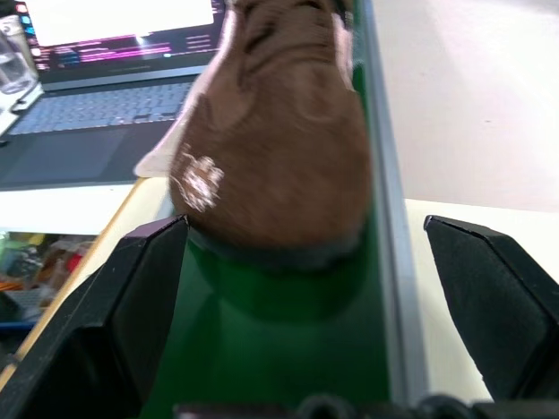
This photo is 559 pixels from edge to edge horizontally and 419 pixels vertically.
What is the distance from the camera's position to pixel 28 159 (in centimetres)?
41.5

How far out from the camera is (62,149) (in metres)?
0.41

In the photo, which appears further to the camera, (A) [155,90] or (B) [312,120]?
(A) [155,90]

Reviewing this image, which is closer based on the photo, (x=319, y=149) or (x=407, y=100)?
(x=319, y=149)

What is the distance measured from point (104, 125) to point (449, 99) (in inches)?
14.86

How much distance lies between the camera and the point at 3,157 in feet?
1.41

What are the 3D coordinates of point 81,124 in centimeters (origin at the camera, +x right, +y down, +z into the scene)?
(-24.7, -10.6, 44.0)

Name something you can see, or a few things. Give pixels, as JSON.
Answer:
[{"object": "green conveyor belt", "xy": [288, 345]}]

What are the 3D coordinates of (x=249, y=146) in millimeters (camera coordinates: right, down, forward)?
(-9, -19, 107)

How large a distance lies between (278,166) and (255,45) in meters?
0.04

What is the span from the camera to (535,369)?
62 millimetres

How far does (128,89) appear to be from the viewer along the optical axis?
47.3 cm

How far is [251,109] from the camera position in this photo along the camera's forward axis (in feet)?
0.36

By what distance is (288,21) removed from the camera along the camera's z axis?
0.386ft

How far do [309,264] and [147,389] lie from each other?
0.06 meters

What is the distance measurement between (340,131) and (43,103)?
21.57 inches

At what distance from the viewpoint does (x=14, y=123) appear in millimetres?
482
